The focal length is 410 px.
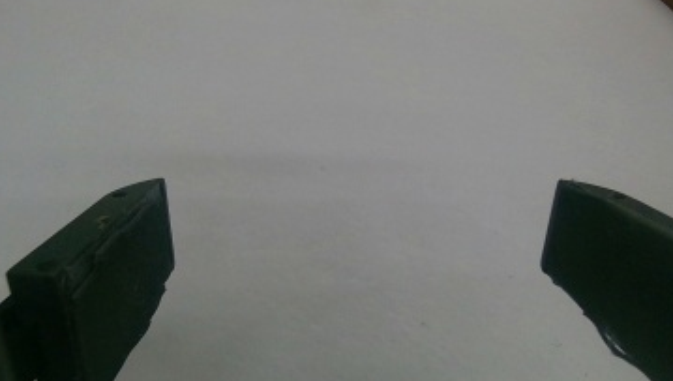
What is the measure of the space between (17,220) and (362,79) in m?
0.166

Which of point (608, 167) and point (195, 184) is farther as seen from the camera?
point (608, 167)

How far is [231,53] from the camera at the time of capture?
214 millimetres

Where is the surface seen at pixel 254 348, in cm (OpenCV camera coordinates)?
(-2.6, 4.9, 12.6)

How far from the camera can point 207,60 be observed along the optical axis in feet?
0.679

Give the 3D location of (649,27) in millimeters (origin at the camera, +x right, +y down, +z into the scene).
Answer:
(248, -129, 334)

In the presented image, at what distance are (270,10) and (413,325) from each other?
0.649ft

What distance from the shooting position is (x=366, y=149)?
190 mm

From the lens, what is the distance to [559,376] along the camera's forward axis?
0.468 feet

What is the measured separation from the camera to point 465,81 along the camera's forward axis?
23.6 cm

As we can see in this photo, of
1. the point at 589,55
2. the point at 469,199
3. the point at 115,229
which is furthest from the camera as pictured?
the point at 589,55

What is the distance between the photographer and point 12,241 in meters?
0.130

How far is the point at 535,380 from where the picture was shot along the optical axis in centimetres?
14.0

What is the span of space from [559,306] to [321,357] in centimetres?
9.5

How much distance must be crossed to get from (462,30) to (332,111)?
0.126 meters

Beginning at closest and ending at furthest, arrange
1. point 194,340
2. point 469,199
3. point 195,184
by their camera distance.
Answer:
point 194,340, point 195,184, point 469,199

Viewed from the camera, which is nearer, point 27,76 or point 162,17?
point 27,76

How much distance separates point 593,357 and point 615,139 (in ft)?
0.437

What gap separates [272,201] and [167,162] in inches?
1.83

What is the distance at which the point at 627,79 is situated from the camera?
10.74 inches

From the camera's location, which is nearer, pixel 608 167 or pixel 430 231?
pixel 430 231

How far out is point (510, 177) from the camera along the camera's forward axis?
195 millimetres

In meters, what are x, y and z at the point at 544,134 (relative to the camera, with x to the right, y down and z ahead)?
(0.110, -0.030, 0.220)
